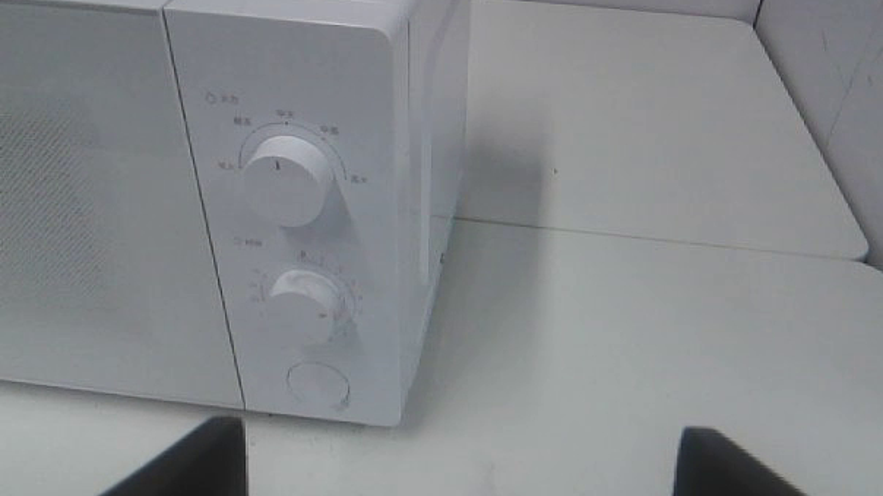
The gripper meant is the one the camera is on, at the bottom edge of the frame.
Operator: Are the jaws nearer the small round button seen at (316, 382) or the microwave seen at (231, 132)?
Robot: microwave
